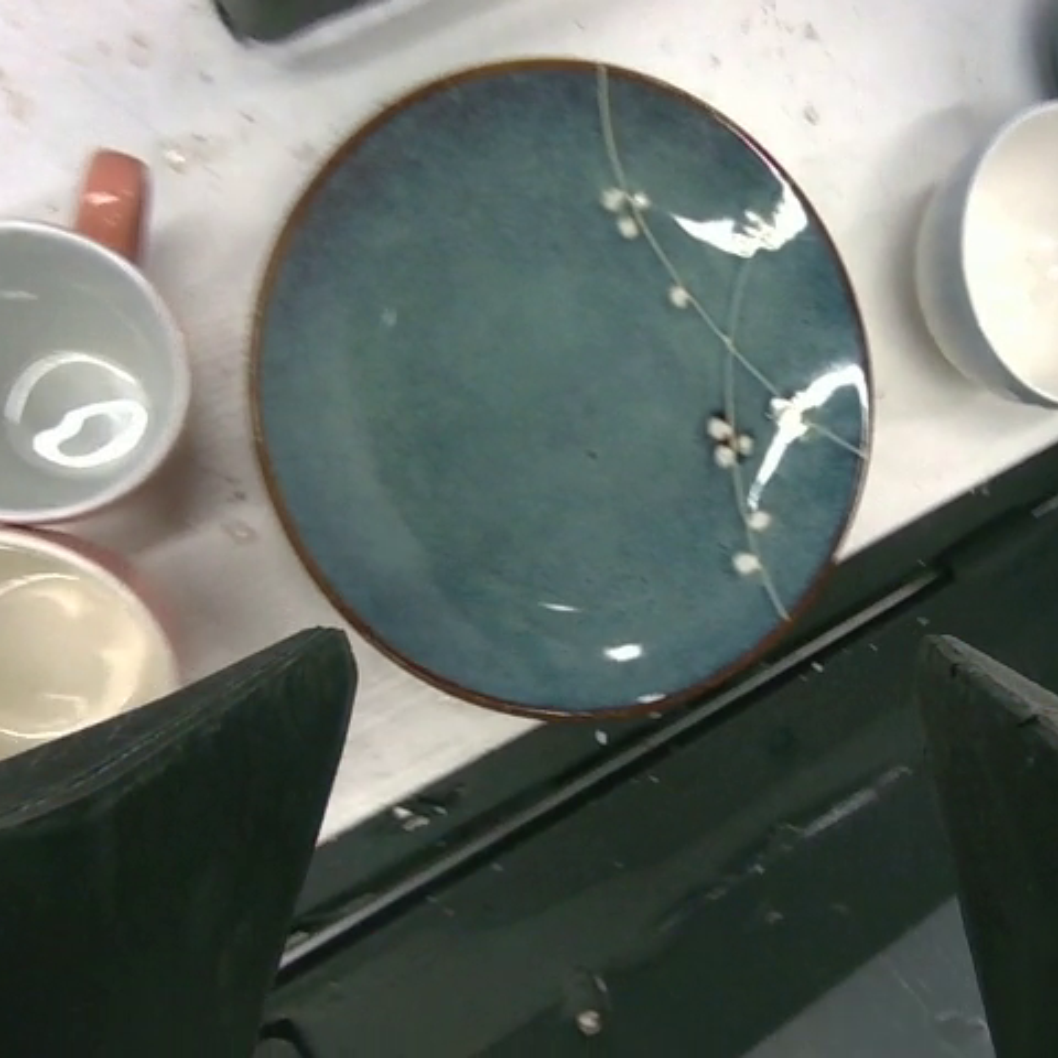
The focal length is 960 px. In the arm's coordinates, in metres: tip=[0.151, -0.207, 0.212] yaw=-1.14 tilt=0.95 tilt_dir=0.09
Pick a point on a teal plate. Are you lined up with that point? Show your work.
Teal plate: at (563, 369)
Going straight down, the gripper lands at: (430, 587)
Gap right in the picture ≈ 0.045 m
Gap up in the picture ≈ 0.073 m
Picture right, in the arm's axes = (cos(yaw), sin(yaw)) = (cos(-1.14), sin(-1.14)) = (0.418, -0.909)
Picture up, in the arm's axes = (-sin(yaw), cos(yaw)) = (0.909, 0.418)
Move = gap right × picture right + gap up × picture up = 0.045 × (0.418, -0.909) + 0.073 × (0.909, 0.418) = (0.085, -0.010) m
Goal = tip + move = (0.151, -0.207) + (0.085, -0.010) = (0.236, -0.217) m
Distance to move = √(0.085² + (-0.010)²) = 0.086 m
Lined up (within 0.02 m)? 0.086 ≥ 0.02, so no
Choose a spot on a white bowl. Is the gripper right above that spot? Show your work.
White bowl: at (1050, 243)
Going straight down, the gripper lands at: (430, 587)
Gap right in the picture ≈ 0.267 m
Gap up in the picture ≈ 0.143 m
Picture right, in the arm's axes = (cos(yaw), sin(yaw)) = (cos(-1.14), sin(-1.14)) = (0.418, -0.909)
Picture up, in the arm's axes = (-sin(yaw), cos(yaw)) = (0.909, 0.418)
Move = gap right × picture right + gap up × picture up = 0.267 × (0.418, -0.909) + 0.143 × (0.909, 0.418) = (0.242, -0.183) m
Goal = tip + move = (0.151, -0.207) + (0.242, -0.183) = (0.393, -0.390) m
Distance to move = √(0.242² + (-0.183)²) = 0.303 m
Lined up (within 0.02 m)? 0.303 ≥ 0.02, so no
